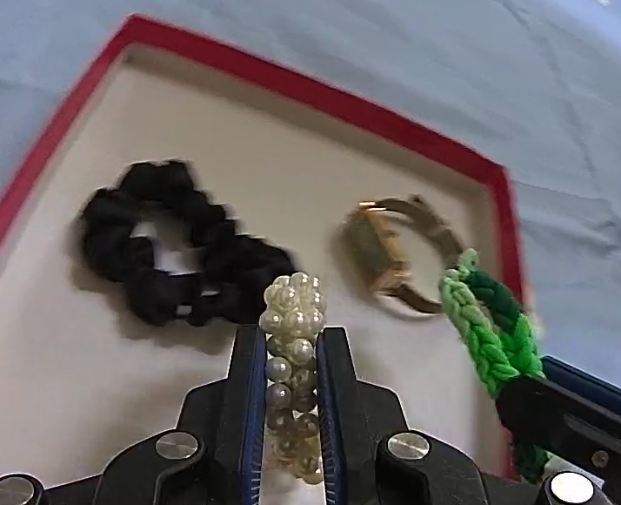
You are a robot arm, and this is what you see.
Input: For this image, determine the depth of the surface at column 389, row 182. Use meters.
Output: 0.270m or so.
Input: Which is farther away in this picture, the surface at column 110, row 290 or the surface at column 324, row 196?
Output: The surface at column 324, row 196, I'd say.
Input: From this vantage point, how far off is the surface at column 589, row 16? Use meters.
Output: The camera is 0.517m from the surface at column 589, row 16.
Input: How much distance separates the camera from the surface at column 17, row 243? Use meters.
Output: The surface at column 17, row 243 sits about 0.180m away.
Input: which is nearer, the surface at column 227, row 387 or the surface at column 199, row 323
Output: It's the surface at column 227, row 387.
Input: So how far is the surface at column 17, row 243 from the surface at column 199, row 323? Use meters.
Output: The distance is about 0.075m.
